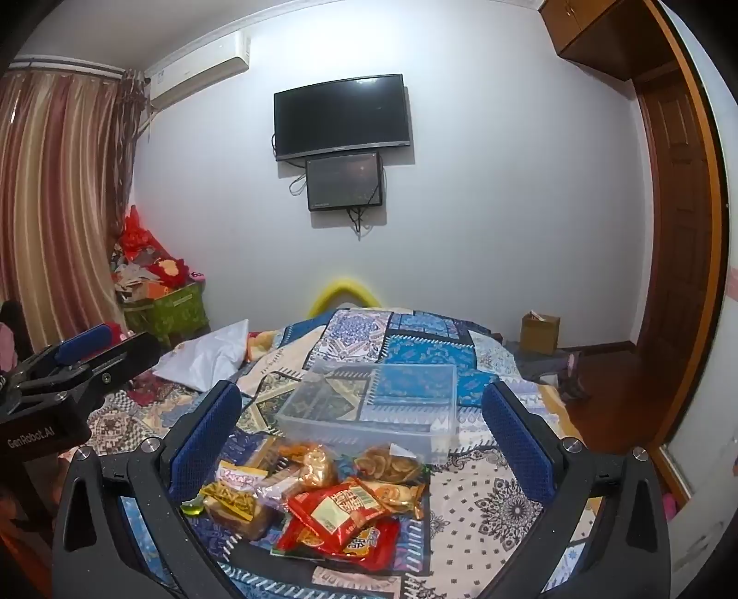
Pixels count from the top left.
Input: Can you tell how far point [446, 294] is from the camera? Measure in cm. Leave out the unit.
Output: 153.8
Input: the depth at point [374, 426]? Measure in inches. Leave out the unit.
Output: 17.4
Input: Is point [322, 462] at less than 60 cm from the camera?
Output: yep
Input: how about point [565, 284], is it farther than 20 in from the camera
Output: yep
